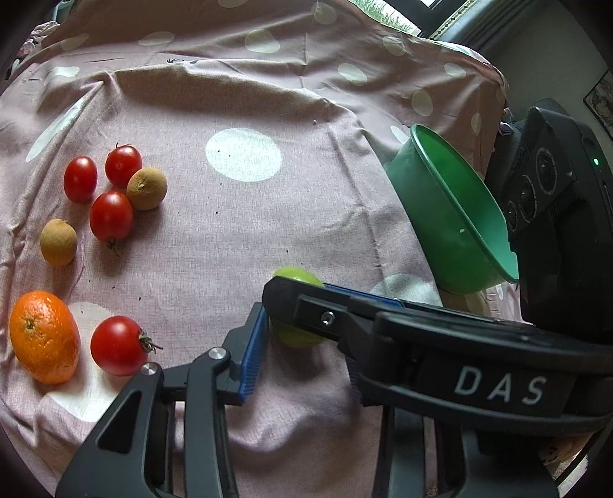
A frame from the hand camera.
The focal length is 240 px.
Query: Tell me: the point at <361, 66> or the point at <262, 251>, which is nearer the camera?
Result: the point at <262, 251>
Query: In three-dimensional space, how far apart are the point at <263, 280> and the point at <361, 66>?
Result: My estimate is 504 mm.
Query: Say which is nearer to the lens: the point at <263, 280> or the point at <437, 94>.
Result: The closer one is the point at <263, 280>.
Query: Can you tell me which is farther away, the point at <170, 242> or the point at <457, 294>?
Result: The farther one is the point at <457, 294>.
Query: Find the depth of the point at <169, 197>.
Result: 131 mm from the camera.
